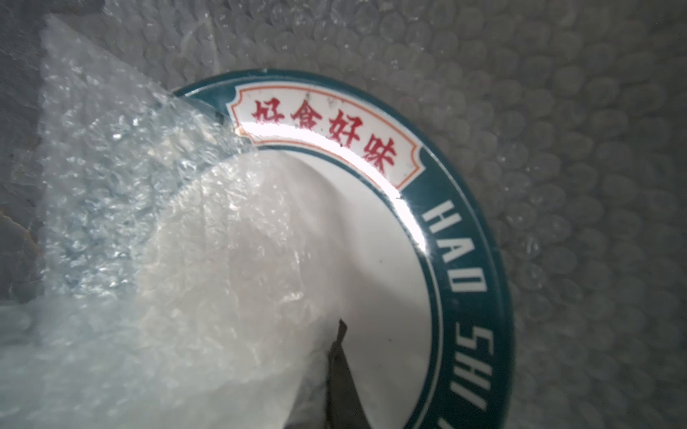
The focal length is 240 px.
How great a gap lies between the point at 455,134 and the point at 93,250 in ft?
0.525

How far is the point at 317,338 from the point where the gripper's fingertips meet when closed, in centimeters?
0.9

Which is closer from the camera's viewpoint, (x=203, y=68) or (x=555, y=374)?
(x=555, y=374)

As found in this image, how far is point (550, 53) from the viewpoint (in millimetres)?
89

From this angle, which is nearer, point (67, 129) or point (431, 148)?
point (431, 148)

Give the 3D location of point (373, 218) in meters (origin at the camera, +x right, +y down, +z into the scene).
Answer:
(0.016, 0.001, 0.096)

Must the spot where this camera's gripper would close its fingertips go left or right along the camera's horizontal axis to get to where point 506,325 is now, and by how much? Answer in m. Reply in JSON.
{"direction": "right", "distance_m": 0.061}

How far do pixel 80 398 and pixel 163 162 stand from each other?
98 mm

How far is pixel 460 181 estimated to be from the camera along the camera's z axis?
0.289 feet

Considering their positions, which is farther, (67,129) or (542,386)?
(67,129)

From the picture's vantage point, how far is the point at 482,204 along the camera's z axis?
0.093 meters

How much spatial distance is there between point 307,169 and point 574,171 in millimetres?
100

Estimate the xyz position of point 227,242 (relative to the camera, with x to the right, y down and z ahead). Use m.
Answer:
(-0.043, 0.011, 0.099)

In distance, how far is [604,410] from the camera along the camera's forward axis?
87mm

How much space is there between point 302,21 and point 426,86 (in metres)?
0.060

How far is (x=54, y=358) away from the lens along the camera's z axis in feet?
0.335

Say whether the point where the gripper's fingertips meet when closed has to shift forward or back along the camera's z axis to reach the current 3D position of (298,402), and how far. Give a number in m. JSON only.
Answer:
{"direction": "back", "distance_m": 0.025}

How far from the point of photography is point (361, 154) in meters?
0.094

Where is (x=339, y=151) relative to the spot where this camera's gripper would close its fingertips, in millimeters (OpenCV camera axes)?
(2, -74, 1)

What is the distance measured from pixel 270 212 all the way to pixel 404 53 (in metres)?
0.082

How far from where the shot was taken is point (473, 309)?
3.45 inches

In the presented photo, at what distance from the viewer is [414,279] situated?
9.4 centimetres

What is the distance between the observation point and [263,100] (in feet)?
0.322

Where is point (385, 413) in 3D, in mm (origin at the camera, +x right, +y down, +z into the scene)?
(21, 75, 97)

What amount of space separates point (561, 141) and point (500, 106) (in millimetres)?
25
